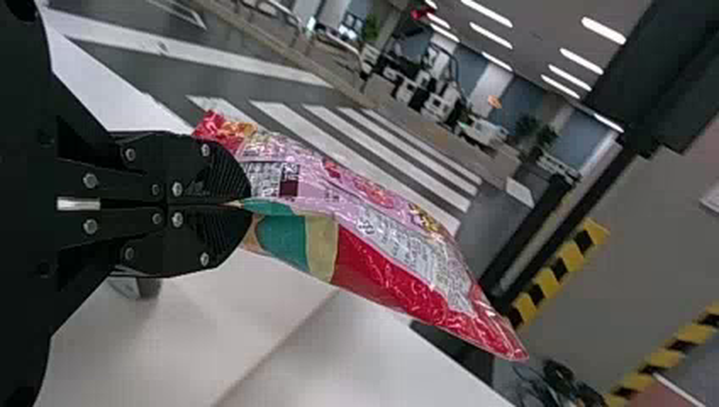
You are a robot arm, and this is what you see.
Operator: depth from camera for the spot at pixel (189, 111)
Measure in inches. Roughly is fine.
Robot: The camera is 102 in from the spot at pixel (189, 111).
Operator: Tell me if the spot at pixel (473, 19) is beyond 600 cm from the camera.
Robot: Yes
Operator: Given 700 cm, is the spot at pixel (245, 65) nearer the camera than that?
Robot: Yes
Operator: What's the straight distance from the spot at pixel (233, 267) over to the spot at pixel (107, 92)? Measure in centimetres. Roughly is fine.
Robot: It's about 40 cm.
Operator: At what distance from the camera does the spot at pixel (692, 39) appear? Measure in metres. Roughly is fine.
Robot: About 1.04 m from the camera.
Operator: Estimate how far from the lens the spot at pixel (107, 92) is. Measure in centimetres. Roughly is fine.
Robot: About 57 cm.
